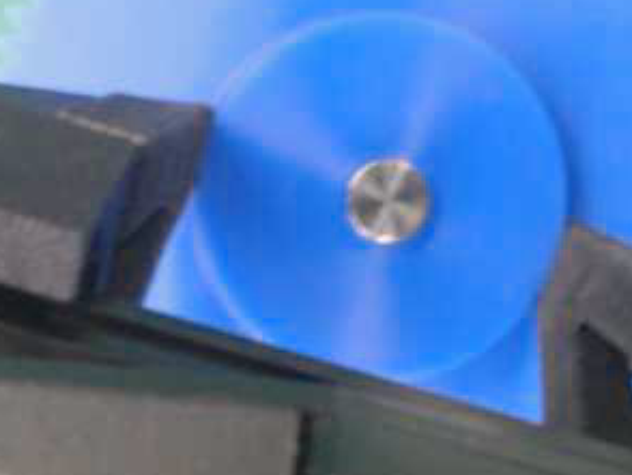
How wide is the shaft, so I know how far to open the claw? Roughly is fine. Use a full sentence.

A grasp on the shaft requires a jaw opening of about 1 cm.

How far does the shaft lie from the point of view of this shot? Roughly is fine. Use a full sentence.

The camera is separated from the shaft by 18 cm.

